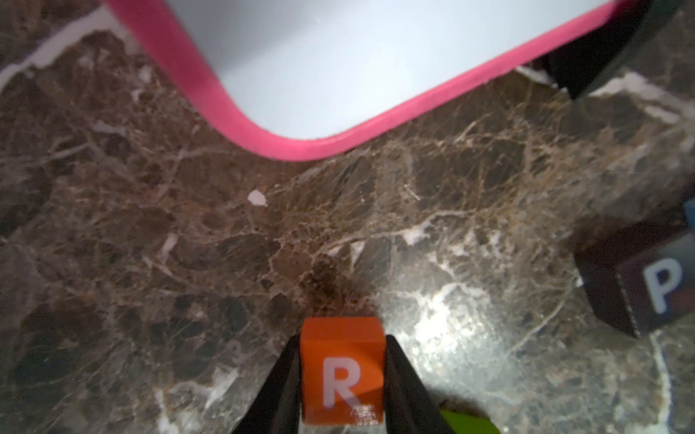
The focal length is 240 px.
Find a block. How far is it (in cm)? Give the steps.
Location: (344, 344)
Edges: (302, 371), (383, 371)
Size in the image = 383 - 302 = 81 px
Actual size: about 2.7 cm
Distance from the camera = focal length * actual size / size in the image = 240 * 2.7 / 81 = 8.0 cm
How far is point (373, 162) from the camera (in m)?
0.092
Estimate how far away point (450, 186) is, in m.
0.094
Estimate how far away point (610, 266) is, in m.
0.087
